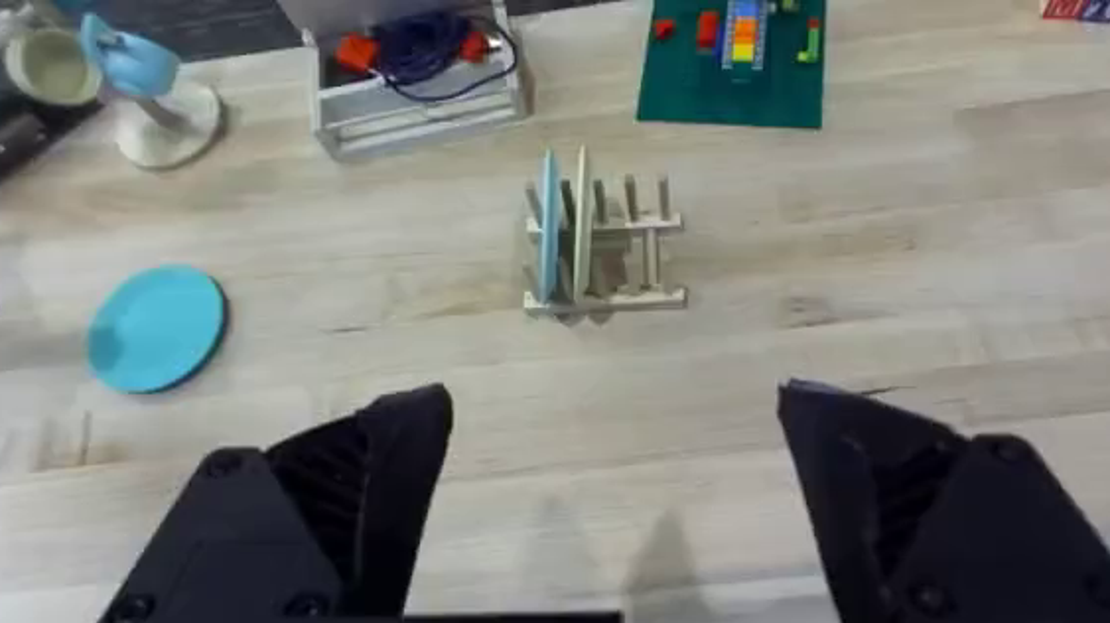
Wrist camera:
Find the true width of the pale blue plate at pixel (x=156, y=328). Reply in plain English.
Maybe 0.118 metres.

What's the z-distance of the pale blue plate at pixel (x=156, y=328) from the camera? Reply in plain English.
I'd estimate 0.604 metres.

